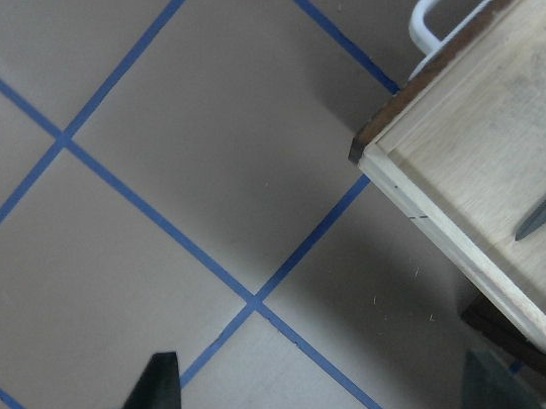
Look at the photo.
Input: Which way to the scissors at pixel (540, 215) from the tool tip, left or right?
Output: right
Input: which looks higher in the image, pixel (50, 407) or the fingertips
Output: the fingertips
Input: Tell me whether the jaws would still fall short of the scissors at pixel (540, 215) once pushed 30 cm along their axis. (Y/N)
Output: N
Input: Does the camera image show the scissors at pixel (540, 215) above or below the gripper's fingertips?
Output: above
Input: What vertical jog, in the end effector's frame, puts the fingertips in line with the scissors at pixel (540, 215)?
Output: up: 2.1 cm
